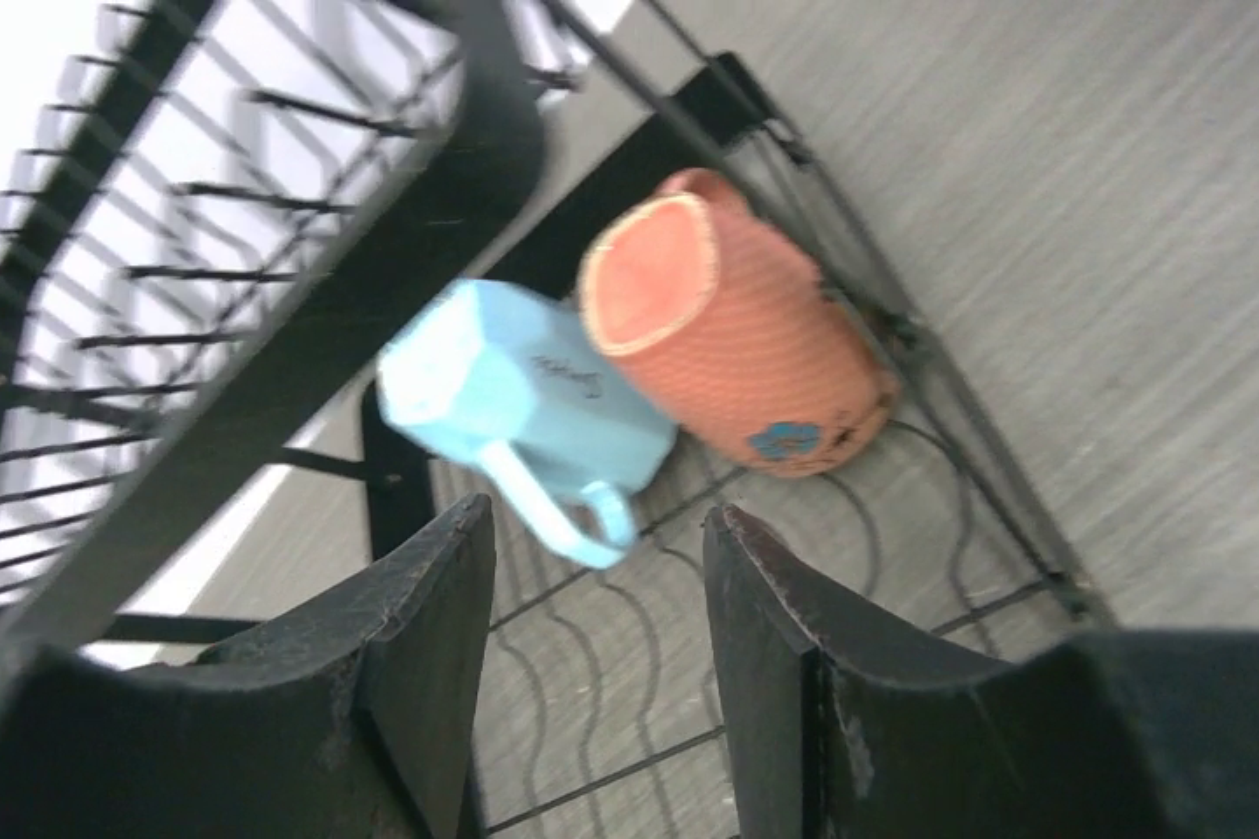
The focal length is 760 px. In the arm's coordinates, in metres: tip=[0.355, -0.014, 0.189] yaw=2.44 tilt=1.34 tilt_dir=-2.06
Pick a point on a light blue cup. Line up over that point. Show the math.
Light blue cup: pixel (504, 394)
Where the gripper would land: (925, 618)
Gap right in the picture ≈ -0.098 m
Gap up in the picture ≈ 0.077 m
Picture right, in the arm's axes = (cos(yaw), sin(yaw)) = (cos(2.44), sin(2.44)) = (-0.764, 0.645)
Picture up, in the arm's axes = (-sin(yaw), cos(yaw)) = (-0.645, -0.764)
Move = gap right × picture right + gap up × picture up = -0.098 × (-0.764, 0.645) + 0.077 × (-0.645, -0.764) = (0.025, -0.122) m
New position = tip + move = (0.355, -0.014) + (0.025, -0.122) = (0.380, -0.136) m
Distance to move = √(0.025² + (-0.122)²) = 0.125 m
Already lined up (within 0.02 m)? 0.125 ≥ 0.02, so no
